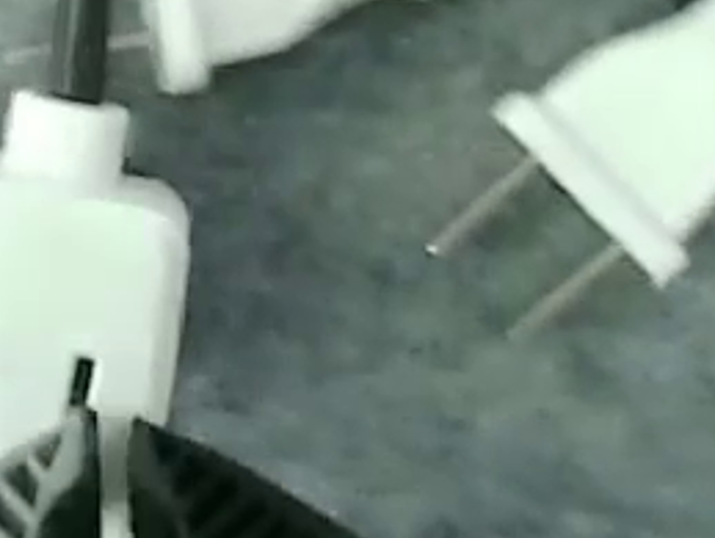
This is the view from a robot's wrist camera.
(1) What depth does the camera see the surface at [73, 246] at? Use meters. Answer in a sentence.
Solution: The surface at [73, 246] lies at roughly 0.114m from the camera.
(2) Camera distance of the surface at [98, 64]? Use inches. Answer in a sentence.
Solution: The camera sees the surface at [98, 64] at a depth of 4.6in.
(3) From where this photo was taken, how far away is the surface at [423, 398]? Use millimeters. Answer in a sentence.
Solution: The surface at [423, 398] appears at a camera distance of 134mm.
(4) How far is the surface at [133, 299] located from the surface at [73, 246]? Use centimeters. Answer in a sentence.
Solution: Measured in 3D, the distance from the surface at [133, 299] to the surface at [73, 246] is 0.7cm.
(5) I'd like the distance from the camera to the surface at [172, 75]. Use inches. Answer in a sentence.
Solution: The z-distance from the camera to the surface at [172, 75] is 4.5in.
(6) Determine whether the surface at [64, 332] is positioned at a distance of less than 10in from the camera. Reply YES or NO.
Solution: YES
